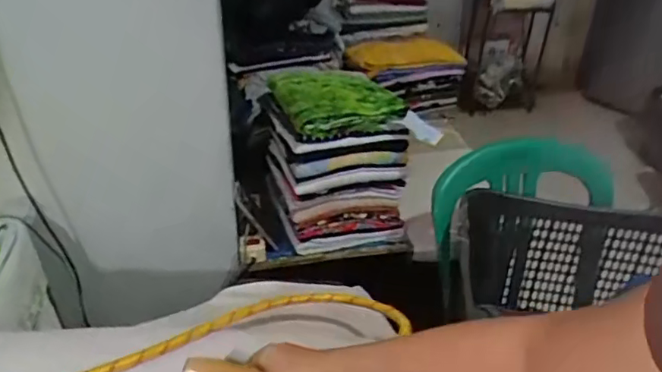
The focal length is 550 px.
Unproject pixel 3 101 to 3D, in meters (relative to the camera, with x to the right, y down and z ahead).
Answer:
(-0.525, -0.136, 0.881)

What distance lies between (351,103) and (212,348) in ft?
1.922

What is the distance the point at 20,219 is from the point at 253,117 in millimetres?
592

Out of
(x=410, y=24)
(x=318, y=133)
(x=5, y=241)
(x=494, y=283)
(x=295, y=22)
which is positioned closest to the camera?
(x=5, y=241)

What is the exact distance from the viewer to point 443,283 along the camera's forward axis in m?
1.288

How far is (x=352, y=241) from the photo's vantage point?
123.6cm

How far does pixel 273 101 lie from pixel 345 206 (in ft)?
0.931

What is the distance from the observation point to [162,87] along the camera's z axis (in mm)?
1317

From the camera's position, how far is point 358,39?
1.909 m

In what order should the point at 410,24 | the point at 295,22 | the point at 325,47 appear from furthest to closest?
the point at 410,24 > the point at 325,47 > the point at 295,22

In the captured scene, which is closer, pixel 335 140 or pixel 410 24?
pixel 335 140

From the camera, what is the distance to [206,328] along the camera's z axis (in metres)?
0.792

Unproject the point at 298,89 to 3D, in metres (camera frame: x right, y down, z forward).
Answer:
(-0.070, -0.211, 1.196)

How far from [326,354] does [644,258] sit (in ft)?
3.069

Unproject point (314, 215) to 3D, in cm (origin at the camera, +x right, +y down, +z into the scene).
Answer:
(-3.5, 6.5, 118.5)

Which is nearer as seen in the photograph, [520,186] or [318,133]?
[318,133]

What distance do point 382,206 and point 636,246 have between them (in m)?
0.556

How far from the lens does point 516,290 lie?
129.3 cm

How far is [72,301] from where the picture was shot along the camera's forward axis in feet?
3.602

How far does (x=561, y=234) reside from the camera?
3.936 feet

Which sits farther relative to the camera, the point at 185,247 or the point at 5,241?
the point at 185,247

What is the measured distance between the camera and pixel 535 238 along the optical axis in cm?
122.6

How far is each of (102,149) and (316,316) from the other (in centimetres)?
90.5
